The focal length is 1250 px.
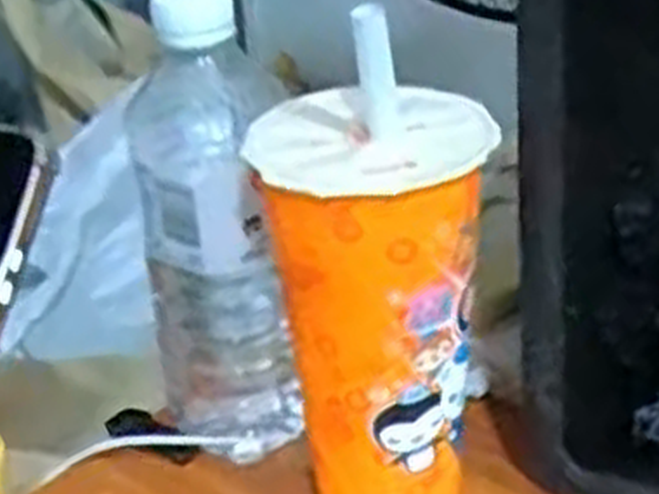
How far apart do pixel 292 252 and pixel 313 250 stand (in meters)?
0.010

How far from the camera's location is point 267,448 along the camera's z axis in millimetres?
575

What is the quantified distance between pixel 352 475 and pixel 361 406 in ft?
0.108

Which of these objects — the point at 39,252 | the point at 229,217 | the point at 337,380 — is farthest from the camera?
the point at 39,252

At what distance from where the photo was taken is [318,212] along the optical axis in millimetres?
428

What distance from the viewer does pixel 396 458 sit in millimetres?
479

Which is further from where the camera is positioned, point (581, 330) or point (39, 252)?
point (39, 252)

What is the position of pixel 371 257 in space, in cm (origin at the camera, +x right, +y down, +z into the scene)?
(1.5, 0.4, 43.1)

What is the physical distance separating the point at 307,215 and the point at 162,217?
118mm

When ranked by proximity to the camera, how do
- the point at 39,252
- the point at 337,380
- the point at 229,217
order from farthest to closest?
the point at 39,252 → the point at 229,217 → the point at 337,380

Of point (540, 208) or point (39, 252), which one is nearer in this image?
point (540, 208)

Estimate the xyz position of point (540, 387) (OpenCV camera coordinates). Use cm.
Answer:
(8.5, 5.6, 50.2)

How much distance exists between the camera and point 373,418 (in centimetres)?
46.6

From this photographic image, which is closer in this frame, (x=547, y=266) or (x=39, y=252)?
(x=547, y=266)

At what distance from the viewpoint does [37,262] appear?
113.9 centimetres

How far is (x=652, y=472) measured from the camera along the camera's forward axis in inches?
19.60

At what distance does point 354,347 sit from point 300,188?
0.215 feet

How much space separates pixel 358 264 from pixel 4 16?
938mm

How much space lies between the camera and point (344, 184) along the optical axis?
1.390 feet

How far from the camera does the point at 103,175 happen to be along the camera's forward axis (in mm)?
1155

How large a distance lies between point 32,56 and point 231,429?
87.4 centimetres

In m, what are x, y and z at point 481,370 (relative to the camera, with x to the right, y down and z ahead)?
(0.072, 0.058, 0.594)

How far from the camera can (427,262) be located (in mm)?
438
